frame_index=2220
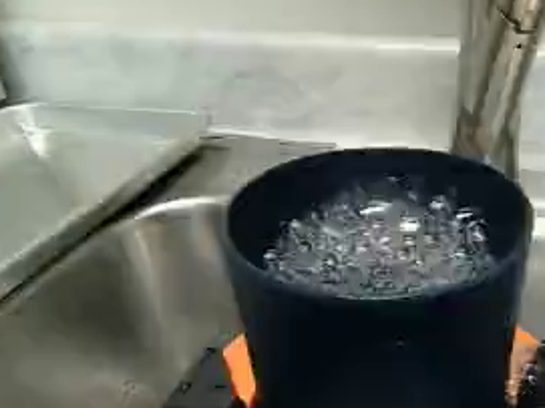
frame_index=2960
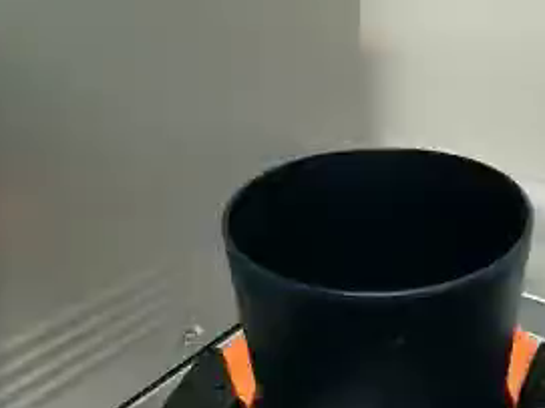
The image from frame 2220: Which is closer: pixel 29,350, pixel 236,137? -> pixel 29,350
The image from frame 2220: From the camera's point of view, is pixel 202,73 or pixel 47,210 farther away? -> pixel 202,73
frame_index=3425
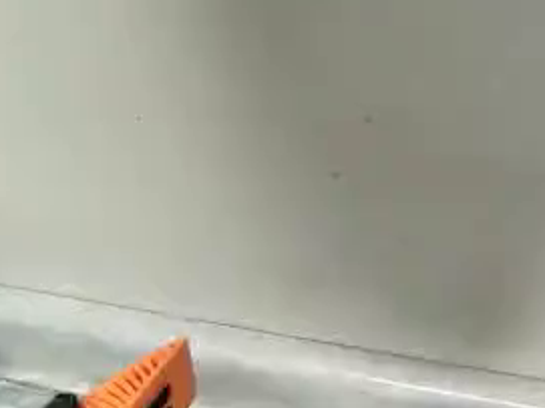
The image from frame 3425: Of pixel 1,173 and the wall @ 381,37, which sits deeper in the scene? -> pixel 1,173
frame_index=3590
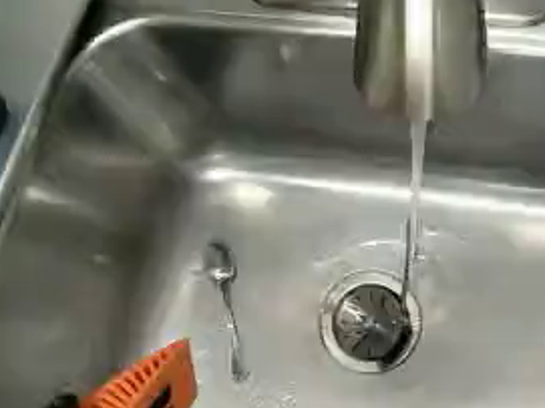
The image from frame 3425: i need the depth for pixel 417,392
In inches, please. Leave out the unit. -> 13.3
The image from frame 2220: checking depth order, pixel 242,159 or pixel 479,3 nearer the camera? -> pixel 479,3
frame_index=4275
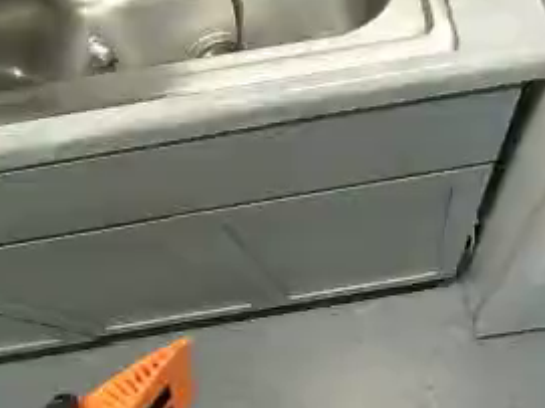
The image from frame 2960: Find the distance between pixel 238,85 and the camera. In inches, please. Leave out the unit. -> 11.0
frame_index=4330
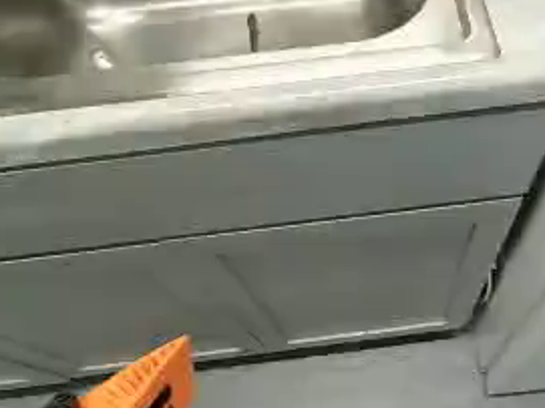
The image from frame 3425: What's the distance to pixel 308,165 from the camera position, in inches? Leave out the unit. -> 10.7
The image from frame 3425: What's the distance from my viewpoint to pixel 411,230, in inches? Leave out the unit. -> 10.8
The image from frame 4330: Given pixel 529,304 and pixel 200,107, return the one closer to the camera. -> pixel 200,107
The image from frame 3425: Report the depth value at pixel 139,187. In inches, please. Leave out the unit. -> 13.3
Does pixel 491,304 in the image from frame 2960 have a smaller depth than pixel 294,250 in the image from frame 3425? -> yes
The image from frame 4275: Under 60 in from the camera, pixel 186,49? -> yes
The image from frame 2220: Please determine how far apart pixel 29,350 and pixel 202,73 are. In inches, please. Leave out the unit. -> 11.3
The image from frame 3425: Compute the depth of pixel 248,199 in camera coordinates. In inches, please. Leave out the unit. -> 12.1
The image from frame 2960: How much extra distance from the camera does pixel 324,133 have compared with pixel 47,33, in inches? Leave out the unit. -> 5.5
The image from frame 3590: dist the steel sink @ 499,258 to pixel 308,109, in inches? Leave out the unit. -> 10.4
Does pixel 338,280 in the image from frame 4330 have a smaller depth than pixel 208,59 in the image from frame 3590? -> no
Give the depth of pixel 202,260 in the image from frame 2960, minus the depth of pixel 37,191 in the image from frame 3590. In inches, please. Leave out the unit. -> -5.7
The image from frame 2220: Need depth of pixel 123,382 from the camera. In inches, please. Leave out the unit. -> 15.9
